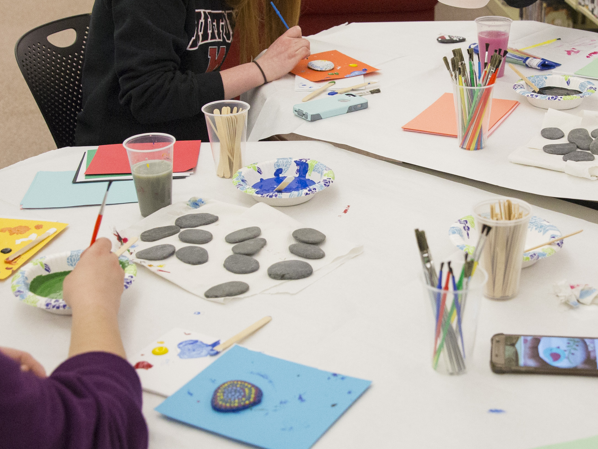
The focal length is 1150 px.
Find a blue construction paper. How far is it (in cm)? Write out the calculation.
Pixel: (279, 404)
Opposite edges: (165, 399), (354, 401)
Span in the image = √((354 − 165)² + (401 − 399)²) = 189 px
Real span ≈ 18.9 cm
Depth = focal length × real span ÷ span in the image = 1150 × 18.9 ÷ 189 = 115.0 cm
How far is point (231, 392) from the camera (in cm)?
115.3
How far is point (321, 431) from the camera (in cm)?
110.7
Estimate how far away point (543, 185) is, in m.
1.631
